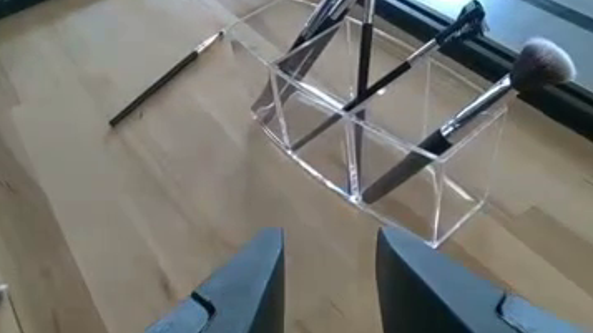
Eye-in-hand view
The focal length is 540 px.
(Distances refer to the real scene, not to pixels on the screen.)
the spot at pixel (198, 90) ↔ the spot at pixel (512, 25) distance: 1.689 meters
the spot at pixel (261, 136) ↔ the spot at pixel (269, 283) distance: 0.326 meters
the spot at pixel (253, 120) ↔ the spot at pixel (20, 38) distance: 0.293 meters
